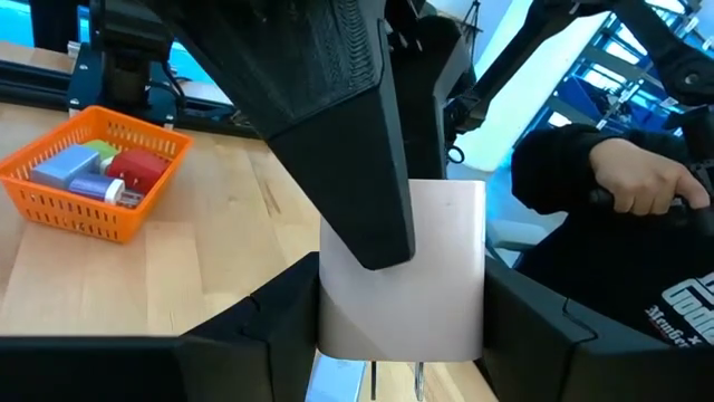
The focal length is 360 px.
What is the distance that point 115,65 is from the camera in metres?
0.459

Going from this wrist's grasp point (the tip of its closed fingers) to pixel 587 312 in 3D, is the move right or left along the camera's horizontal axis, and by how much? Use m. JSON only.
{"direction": "right", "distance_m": 0.033}

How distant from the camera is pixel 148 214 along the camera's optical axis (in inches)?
15.47

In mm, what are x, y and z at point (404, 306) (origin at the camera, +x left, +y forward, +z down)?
(-11, 88, 25)

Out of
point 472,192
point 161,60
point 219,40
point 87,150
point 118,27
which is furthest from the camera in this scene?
point 161,60

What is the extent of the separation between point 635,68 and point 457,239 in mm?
4115

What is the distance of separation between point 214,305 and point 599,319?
1.116ft

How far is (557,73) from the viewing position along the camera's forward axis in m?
3.073

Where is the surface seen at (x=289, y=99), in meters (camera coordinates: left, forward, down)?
(0.013, 0.067, -0.019)

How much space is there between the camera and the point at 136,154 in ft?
1.228

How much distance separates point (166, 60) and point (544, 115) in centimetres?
370.1

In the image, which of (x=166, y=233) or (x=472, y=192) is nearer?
(x=472, y=192)

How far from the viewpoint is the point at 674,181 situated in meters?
0.423

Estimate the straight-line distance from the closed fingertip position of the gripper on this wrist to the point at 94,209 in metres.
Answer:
0.321

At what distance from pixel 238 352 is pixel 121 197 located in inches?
13.88

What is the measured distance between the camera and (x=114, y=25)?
41.5 cm

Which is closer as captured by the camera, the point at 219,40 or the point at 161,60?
the point at 219,40

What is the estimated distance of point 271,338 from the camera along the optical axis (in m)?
0.064

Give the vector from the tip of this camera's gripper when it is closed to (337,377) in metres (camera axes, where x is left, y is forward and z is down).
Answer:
(0.030, 0.196, 0.128)

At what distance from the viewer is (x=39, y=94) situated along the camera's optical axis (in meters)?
0.449

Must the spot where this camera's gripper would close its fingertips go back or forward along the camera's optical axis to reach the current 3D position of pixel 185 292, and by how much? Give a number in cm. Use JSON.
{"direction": "forward", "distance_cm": 23.2}

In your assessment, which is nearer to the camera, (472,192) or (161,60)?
(472,192)

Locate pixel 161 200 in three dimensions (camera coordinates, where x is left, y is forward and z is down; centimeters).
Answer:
(23.2, 41.8, -0.5)

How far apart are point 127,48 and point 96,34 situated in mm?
43

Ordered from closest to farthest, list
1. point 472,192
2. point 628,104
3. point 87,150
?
point 472,192 → point 87,150 → point 628,104

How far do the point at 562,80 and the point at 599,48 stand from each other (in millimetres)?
394

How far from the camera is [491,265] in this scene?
0.308 feet
